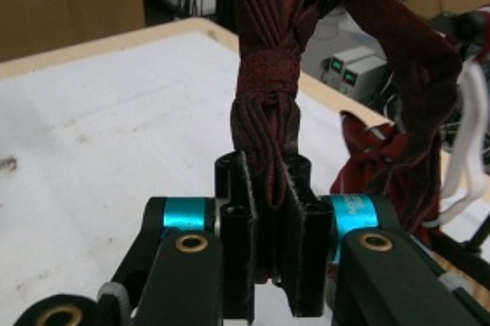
1. Tell me the distance from the viewpoint to the knot. Roughly is fine. Tell me briefly.
About 10 cm.
2. Not the length, the width: how wide is the knot? Roughly is fine. Tell me briefly.
Best guess: 1 cm.
